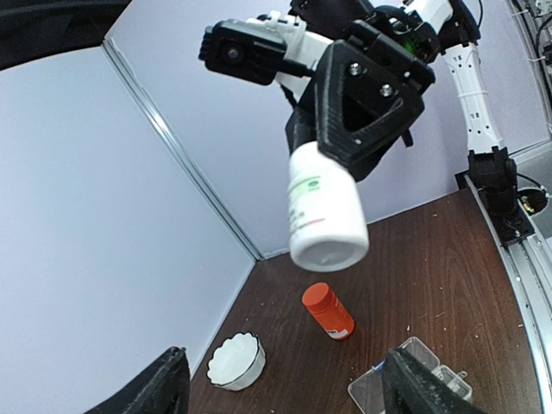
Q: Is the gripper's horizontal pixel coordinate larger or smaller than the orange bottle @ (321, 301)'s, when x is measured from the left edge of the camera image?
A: smaller
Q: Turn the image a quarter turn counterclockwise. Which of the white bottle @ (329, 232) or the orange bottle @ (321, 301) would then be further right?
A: the orange bottle
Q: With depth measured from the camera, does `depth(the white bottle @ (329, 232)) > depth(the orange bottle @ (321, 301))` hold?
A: no
